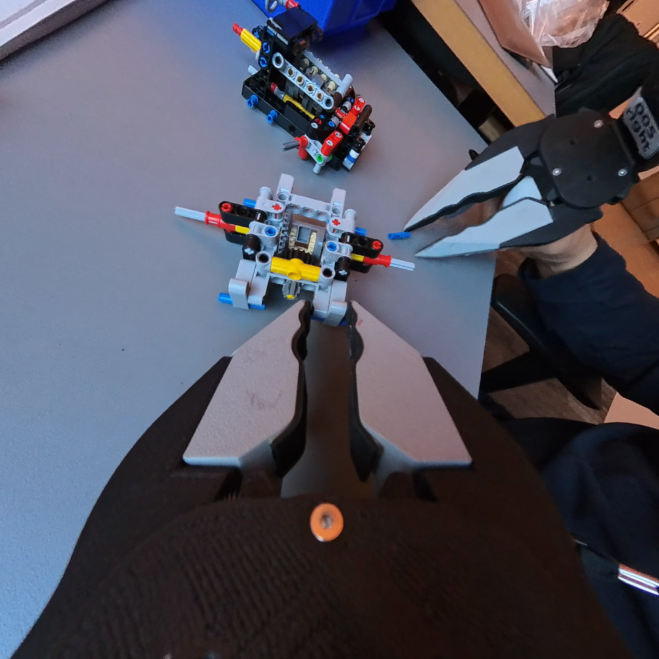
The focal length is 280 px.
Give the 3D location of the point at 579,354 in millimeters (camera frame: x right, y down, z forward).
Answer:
(324, 32, 359)

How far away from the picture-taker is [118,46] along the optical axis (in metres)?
0.167

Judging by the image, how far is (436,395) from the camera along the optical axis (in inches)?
3.16

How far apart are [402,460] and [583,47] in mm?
1141

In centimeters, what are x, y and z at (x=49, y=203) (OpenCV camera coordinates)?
(-12.5, -5.6, 12.3)

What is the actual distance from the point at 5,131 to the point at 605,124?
36.1 centimetres

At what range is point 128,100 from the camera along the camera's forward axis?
159 millimetres

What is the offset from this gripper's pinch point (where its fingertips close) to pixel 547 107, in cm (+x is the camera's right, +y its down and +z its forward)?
(32.4, -31.4, 25.8)

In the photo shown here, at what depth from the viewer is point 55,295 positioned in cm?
11.4

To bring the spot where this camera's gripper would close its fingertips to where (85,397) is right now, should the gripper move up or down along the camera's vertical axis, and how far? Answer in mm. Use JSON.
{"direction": "down", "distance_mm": 42}

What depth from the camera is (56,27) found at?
0.151 meters

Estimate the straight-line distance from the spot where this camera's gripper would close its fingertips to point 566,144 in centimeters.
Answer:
22.3

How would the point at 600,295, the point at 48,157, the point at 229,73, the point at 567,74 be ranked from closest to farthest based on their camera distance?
the point at 48,157 → the point at 229,73 → the point at 600,295 → the point at 567,74

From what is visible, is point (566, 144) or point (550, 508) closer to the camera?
point (550, 508)

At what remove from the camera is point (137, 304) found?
0.127 meters

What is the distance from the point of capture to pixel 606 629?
42 millimetres

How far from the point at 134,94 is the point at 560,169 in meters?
0.291

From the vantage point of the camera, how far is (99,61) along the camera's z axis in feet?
0.516

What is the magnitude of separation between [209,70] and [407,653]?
29.5 centimetres

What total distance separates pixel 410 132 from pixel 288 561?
393mm

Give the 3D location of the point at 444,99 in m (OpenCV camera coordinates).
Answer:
(0.169, -0.337, 0.406)

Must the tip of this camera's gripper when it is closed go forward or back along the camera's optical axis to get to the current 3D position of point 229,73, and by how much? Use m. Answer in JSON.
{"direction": "forward", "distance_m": 0.053}

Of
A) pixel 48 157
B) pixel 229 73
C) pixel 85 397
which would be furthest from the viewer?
pixel 229 73

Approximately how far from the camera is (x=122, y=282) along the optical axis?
12.7cm

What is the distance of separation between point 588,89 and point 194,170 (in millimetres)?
1016

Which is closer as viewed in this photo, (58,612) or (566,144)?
(58,612)
